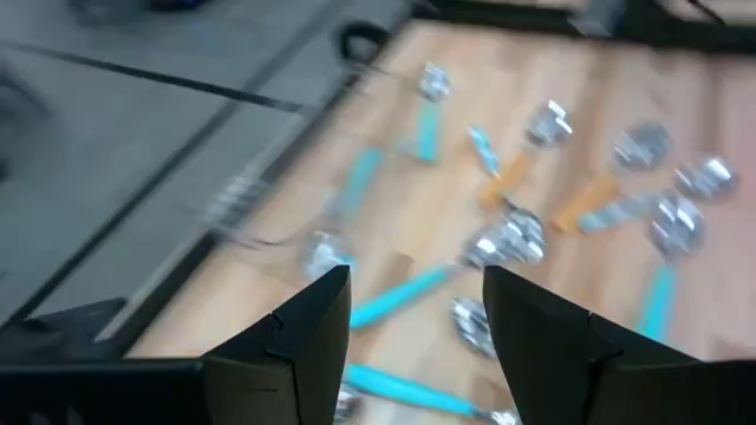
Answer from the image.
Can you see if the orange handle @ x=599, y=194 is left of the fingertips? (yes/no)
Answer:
no
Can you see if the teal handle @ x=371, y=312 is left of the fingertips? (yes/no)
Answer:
yes
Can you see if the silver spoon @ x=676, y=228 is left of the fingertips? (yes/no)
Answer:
no
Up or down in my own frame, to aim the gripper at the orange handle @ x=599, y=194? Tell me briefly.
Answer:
Go down.
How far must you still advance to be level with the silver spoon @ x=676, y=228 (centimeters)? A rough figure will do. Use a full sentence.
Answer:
The gripper's remaining advance to be level with the silver spoon @ x=676, y=228 is 25cm.
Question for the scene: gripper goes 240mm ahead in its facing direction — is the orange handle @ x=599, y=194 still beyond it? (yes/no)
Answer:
yes
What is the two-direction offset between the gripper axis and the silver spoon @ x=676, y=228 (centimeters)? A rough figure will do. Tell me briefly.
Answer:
It's 28cm to the right and 8cm down.
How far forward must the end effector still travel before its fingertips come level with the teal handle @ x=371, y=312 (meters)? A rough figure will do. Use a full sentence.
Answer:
Counting only the direction the gripper points, the teal handle @ x=371, y=312 is ahead of the jaw tips by 0.22m.
